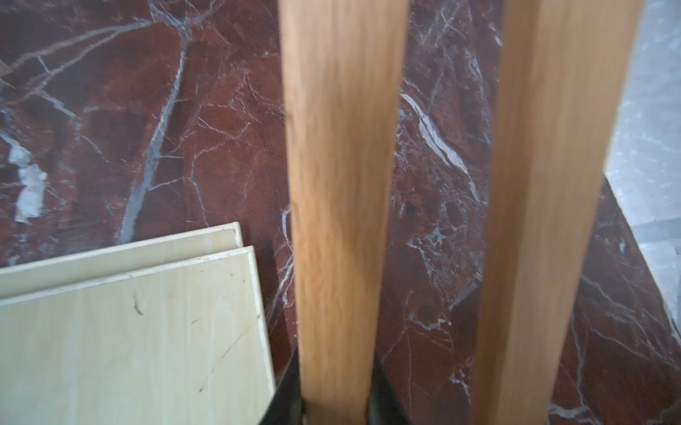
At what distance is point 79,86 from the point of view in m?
0.157

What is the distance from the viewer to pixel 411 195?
19.1cm

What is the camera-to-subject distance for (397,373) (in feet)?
0.514

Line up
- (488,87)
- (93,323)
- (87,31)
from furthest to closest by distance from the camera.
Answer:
1. (488,87)
2. (87,31)
3. (93,323)

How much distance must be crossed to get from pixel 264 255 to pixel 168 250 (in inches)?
2.16

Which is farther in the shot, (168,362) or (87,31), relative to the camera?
(87,31)

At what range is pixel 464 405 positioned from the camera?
161mm

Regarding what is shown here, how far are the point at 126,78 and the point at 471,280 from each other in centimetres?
28.5

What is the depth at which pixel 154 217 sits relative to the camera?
0.487 ft

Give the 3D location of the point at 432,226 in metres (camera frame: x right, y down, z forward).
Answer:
(0.079, 0.009, 0.188)

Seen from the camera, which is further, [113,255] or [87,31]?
[87,31]

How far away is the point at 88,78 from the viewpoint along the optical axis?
15.9 centimetres

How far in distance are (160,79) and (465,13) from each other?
30.5 cm

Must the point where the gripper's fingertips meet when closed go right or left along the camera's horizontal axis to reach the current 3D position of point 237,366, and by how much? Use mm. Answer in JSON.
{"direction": "left", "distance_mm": 53}

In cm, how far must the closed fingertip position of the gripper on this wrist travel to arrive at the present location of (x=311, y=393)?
3.3

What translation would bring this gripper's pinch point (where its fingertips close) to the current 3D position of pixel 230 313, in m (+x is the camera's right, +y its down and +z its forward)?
(-0.058, 0.001, 0.039)

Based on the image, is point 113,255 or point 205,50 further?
point 205,50

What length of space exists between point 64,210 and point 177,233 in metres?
0.064

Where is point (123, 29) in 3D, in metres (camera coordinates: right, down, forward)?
(-0.151, -0.125, 0.172)

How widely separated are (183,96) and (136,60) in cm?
4.0

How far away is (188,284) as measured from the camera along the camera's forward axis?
0.134 metres

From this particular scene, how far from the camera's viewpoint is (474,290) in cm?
18.3

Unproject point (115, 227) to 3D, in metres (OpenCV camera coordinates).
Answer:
(-0.130, 0.007, 0.142)

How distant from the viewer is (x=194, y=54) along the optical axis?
0.590 feet

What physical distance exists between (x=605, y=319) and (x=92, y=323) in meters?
0.365

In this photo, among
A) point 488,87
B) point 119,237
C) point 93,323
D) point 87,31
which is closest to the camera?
point 93,323

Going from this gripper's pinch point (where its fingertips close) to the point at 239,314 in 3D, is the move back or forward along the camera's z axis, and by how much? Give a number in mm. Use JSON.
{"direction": "forward", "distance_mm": 40}
